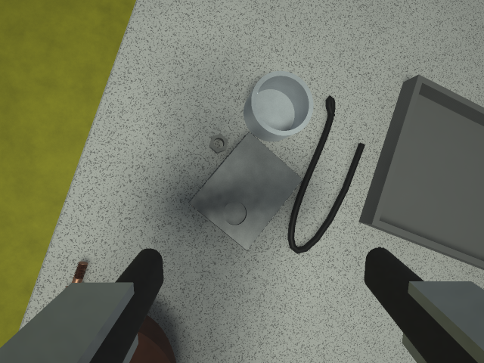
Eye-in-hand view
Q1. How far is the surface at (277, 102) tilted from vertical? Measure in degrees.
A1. 90

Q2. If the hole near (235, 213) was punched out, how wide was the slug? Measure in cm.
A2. 2.2

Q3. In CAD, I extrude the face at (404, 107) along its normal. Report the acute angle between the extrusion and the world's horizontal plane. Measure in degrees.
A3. 1

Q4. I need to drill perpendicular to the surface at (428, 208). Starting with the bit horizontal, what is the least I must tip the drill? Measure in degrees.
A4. 90

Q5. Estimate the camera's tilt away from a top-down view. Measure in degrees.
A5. 11

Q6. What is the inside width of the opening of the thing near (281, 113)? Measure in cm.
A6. 5.0

